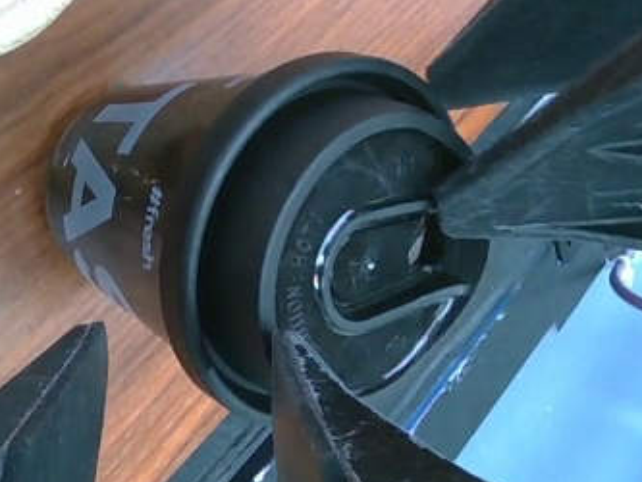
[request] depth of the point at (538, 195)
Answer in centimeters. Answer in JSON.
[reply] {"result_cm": 16.1}
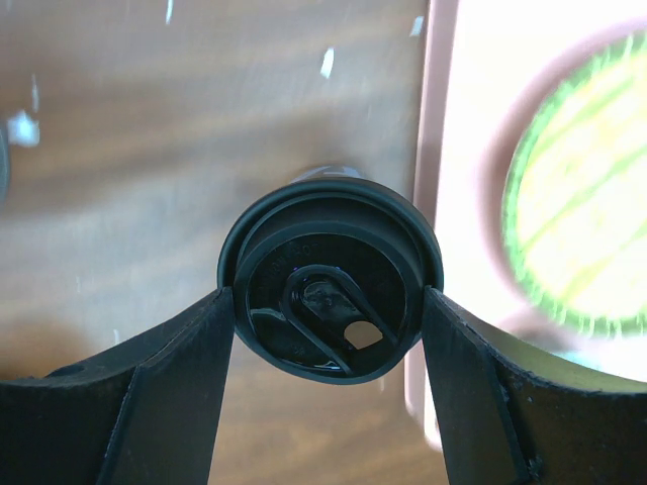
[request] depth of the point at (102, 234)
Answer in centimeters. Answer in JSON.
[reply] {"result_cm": 25.7}
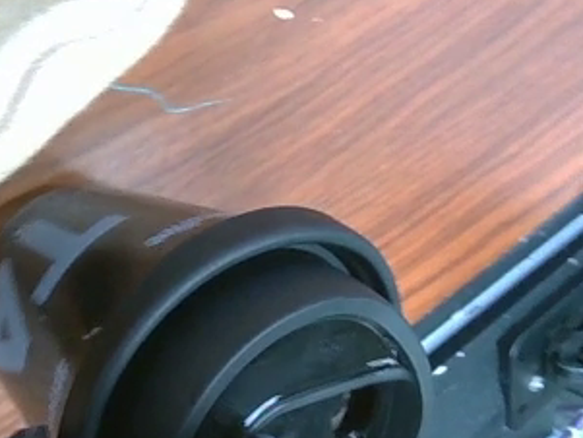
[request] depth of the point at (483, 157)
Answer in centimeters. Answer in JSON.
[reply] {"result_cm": 36.1}
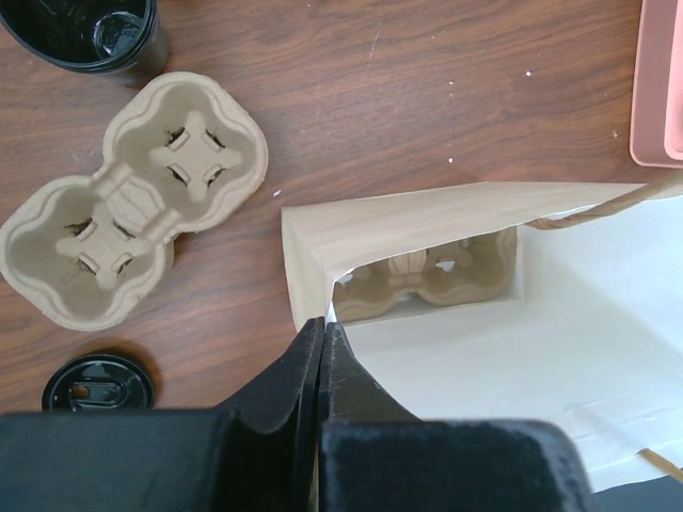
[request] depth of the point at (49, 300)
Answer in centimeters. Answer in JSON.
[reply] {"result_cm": 30.6}
